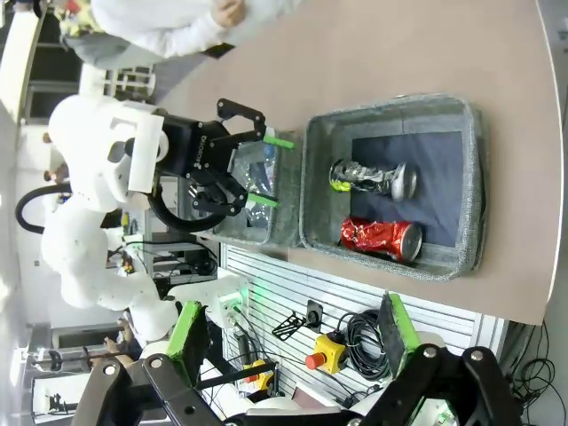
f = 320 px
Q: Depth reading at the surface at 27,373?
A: 2911 mm.
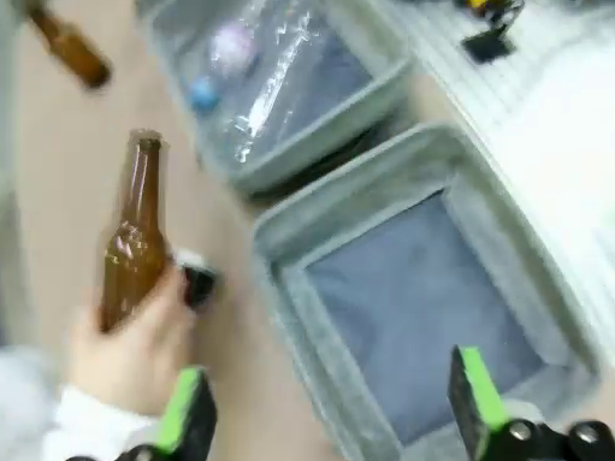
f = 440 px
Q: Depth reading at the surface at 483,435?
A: 97 mm.
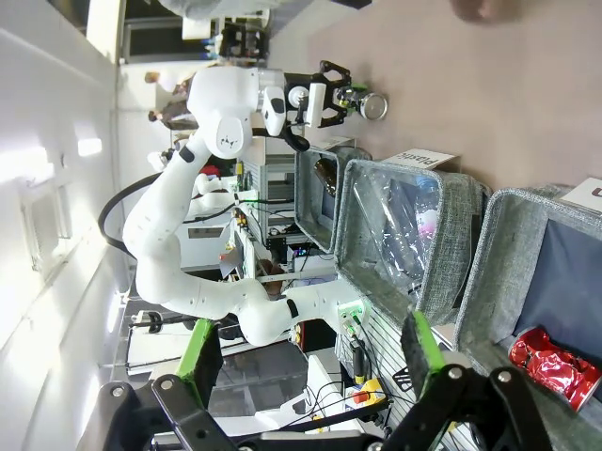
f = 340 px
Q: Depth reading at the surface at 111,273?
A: 4317 mm.
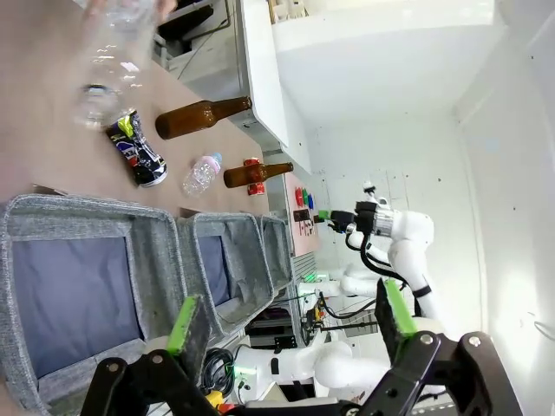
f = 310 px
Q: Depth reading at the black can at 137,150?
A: 454 mm.
